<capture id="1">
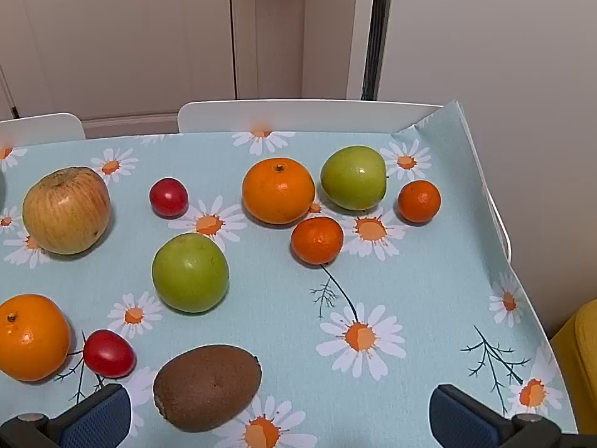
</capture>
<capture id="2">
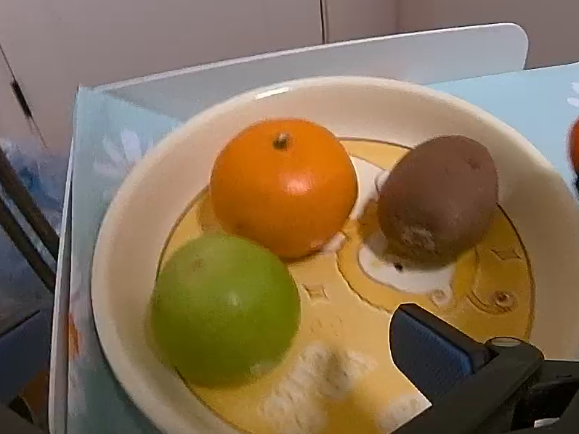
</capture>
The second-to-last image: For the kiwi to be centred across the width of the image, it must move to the right.
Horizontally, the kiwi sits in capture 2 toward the right.
